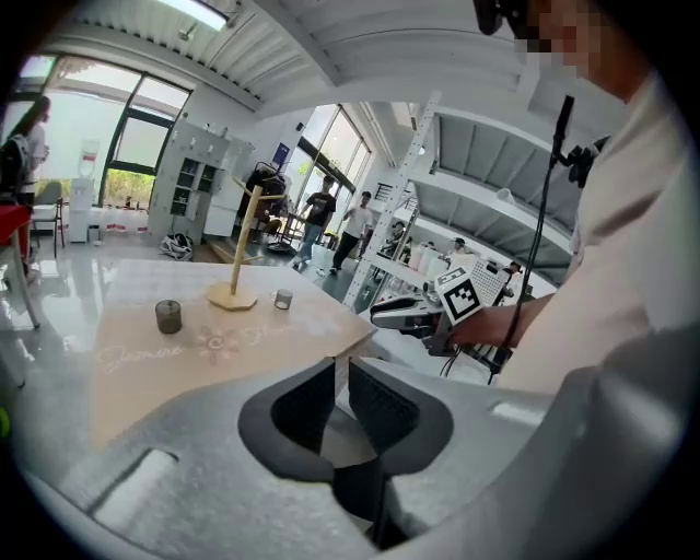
[request] Would the point at <295, 176> be more than 800 centimetres from the camera in this shot?
[reply] Nope
[request] Need depth of the point at <217, 257> from the camera. A rough figure will do. Don't use digits.
[reply] Two hundred three centimetres
[request] Pick the nearer of the point at <247, 255> and the point at <462, 301>.
[reply] The point at <462, 301>
[request] Along the camera's viewing axis, how much farther is the point at <202, 238> than the point at <464, 142>? A rough figure will do. Don't use digits.
[reply] One hundred fifty-three centimetres
[request] I need to know: is the point at <236, 234> over 200 centimetres from the camera?
[reply] Yep
